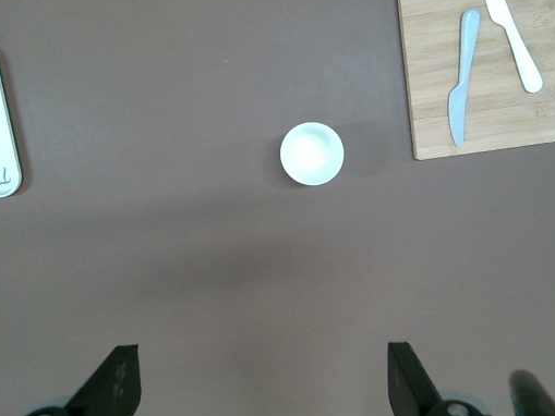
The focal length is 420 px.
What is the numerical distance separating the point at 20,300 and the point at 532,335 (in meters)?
0.78

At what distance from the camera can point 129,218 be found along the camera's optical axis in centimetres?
62.7

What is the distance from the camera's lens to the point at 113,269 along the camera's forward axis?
644 millimetres

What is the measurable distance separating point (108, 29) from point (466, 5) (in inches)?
18.90

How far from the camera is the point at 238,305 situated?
63.9 cm

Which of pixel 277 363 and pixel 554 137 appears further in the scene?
pixel 277 363

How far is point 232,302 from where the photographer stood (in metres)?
0.64

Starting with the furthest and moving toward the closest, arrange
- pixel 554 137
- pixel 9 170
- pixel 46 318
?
pixel 46 318, pixel 9 170, pixel 554 137

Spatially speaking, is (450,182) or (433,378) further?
(433,378)

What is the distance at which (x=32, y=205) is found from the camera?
636 millimetres

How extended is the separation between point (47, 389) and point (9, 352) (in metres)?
0.08

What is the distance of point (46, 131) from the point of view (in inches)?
24.12

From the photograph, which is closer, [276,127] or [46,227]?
[276,127]

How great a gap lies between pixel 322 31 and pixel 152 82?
244 mm

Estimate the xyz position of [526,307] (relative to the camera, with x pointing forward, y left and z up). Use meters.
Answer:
(0.604, -0.363, -0.146)

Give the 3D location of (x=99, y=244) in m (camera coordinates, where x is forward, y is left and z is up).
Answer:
(0.639, 0.265, -0.054)

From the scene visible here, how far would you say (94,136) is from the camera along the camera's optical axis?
0.61 m

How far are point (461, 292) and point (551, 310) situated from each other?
13.4 centimetres

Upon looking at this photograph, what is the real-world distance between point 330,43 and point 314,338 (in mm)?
426

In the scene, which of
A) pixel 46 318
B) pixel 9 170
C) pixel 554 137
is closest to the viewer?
pixel 554 137

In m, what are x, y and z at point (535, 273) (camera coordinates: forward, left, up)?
(0.593, -0.372, -0.095)

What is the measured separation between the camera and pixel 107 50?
584 millimetres

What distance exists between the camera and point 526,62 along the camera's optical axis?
0.53m
